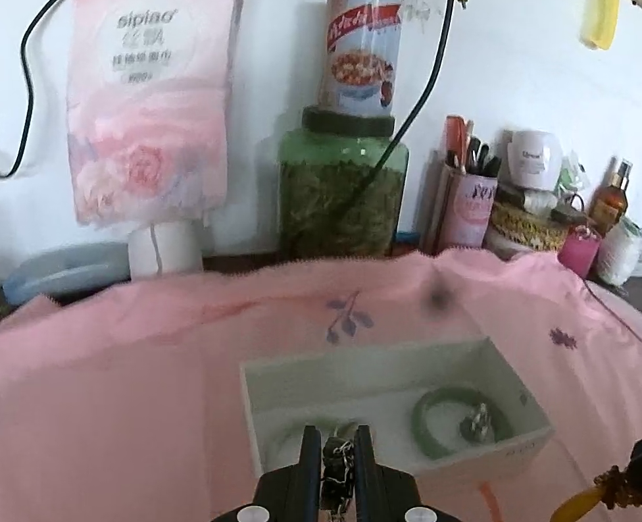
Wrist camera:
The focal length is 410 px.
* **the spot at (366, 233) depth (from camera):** 378 mm
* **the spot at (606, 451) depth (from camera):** 234 mm
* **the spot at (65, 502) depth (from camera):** 178 mm
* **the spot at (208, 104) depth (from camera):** 282 mm
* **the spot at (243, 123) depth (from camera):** 391 mm
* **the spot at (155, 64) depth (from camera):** 258 mm
